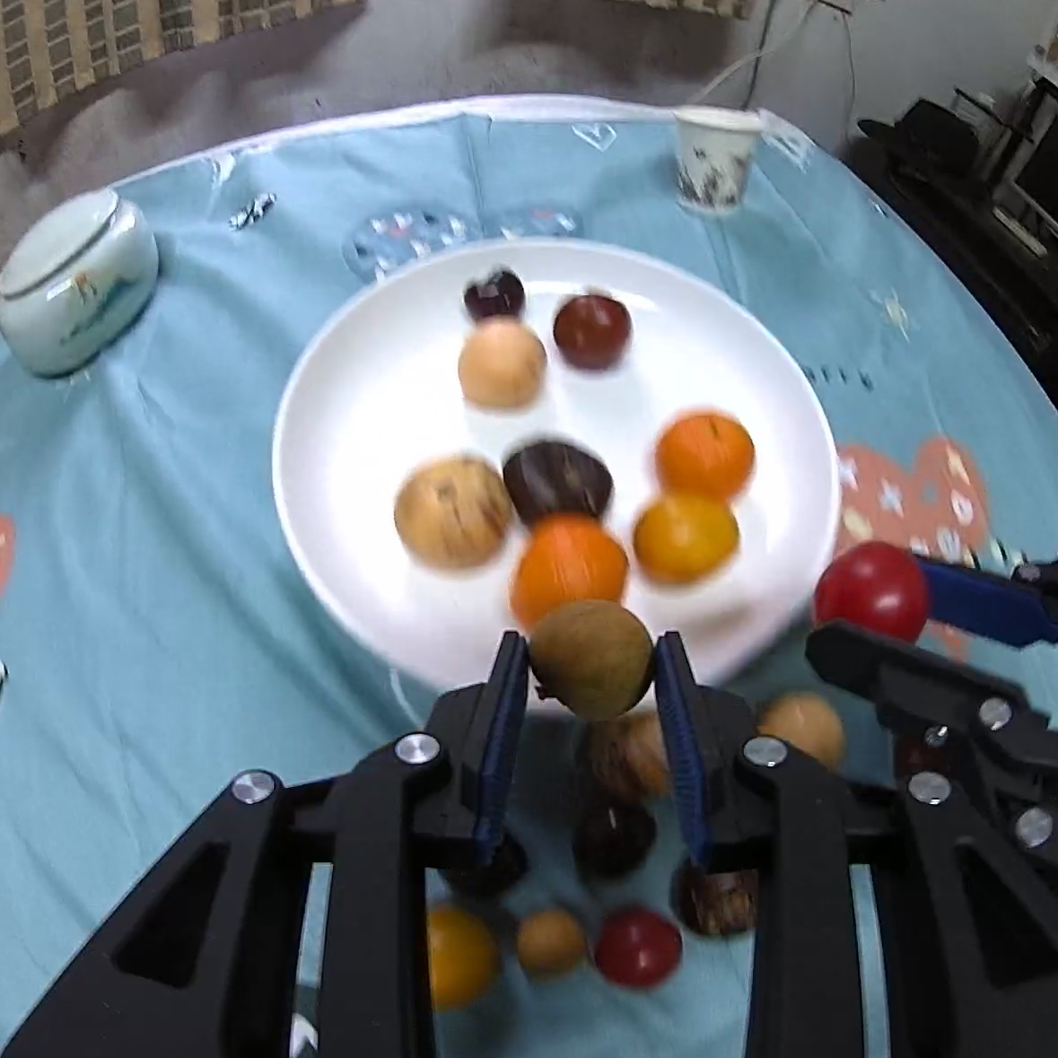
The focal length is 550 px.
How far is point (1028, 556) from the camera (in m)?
0.272
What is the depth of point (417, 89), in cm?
74.5
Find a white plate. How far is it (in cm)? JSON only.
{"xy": [371, 404], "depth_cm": 24.7}
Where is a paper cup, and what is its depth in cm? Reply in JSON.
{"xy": [715, 140], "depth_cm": 33.5}
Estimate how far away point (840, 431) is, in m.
0.294
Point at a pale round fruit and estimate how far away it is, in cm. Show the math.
Pixel: (501, 359)
Edge pixels: (458, 363), (546, 363)
Span in pixels = 546 − 458 = 88 px
Actual span ≈ 4.1 cm
Distance from the camera = focal length × actual span ÷ span in pixels = 550 × 4.1 ÷ 88 = 25.6 cm
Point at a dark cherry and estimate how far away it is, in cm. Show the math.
Pixel: (590, 327)
Edge pixels: (553, 326), (629, 337)
Span in pixels = √((629 − 553)² + (337 − 326)²) = 77 px
Actual span ≈ 3.8 cm
Distance from the camera = focal length × actual span ÷ span in pixels = 550 × 3.8 ÷ 77 = 27.1 cm
